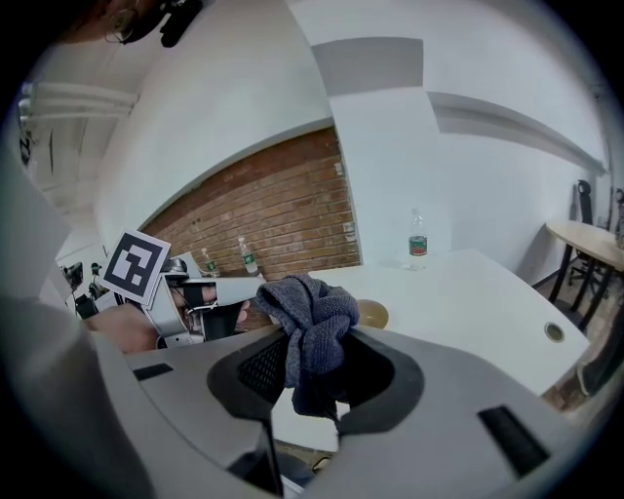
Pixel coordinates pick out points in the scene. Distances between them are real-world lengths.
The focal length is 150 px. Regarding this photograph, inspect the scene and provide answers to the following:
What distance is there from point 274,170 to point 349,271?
2.141 feet

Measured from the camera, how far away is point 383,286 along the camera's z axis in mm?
453

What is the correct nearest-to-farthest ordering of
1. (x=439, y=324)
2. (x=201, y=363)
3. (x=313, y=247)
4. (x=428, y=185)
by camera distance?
(x=201, y=363), (x=439, y=324), (x=428, y=185), (x=313, y=247)

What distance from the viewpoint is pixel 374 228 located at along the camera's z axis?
0.564 m

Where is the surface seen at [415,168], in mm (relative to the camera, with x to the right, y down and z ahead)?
(386, -312, 454)

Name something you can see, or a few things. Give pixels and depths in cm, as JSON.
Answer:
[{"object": "cloth", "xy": [311, 327], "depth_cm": 8.7}]

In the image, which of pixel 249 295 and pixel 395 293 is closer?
pixel 249 295

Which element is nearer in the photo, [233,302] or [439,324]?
[233,302]

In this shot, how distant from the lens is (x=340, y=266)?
84.6 cm

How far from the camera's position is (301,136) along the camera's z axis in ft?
2.137

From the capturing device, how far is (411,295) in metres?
0.371

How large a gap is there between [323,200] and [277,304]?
719mm

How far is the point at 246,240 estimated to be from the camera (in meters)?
0.904

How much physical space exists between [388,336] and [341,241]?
28.99 inches

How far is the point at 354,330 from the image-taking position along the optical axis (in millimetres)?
89

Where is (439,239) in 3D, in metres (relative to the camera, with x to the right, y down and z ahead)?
(0.525, -0.045, 0.512)

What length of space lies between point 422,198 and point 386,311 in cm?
46.6

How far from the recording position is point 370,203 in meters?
0.537
